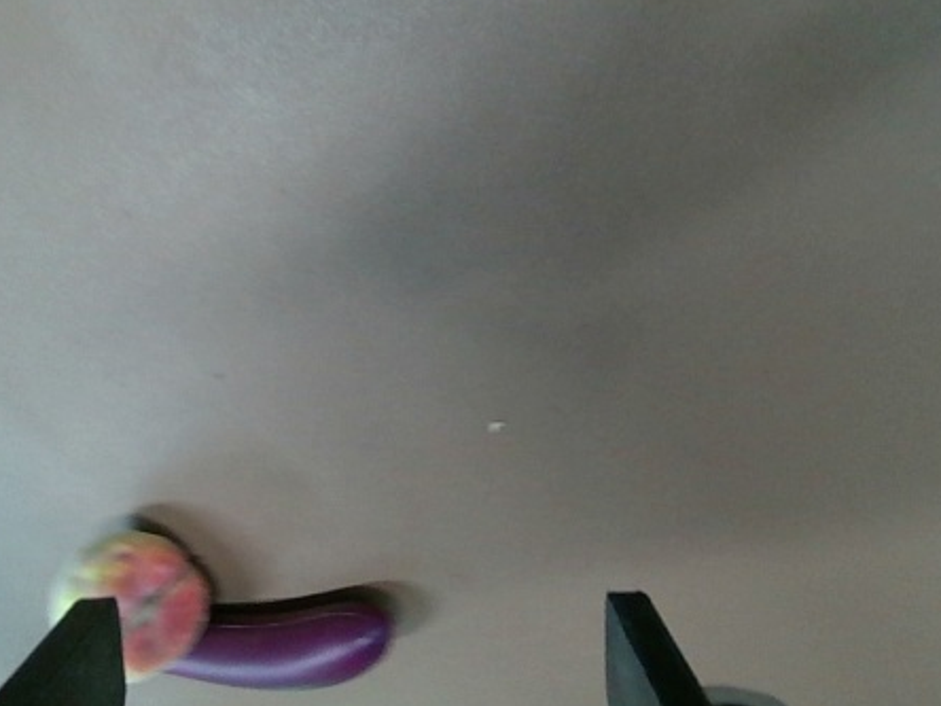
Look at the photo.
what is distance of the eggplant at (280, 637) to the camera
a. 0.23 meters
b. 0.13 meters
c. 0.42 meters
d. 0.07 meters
c
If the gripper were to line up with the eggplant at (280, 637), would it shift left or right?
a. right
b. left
b
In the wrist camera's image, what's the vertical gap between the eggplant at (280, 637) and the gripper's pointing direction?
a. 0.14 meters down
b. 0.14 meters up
a
